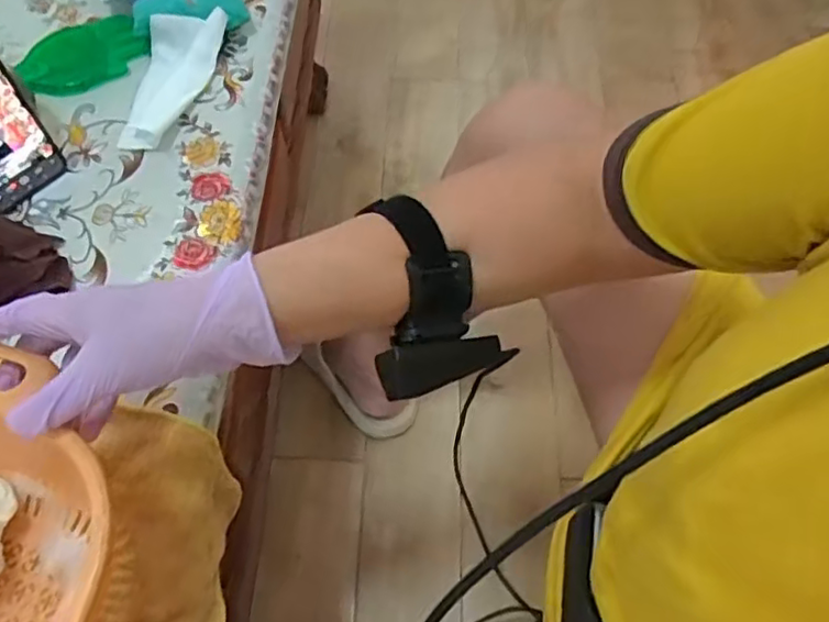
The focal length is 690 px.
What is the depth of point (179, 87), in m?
0.608
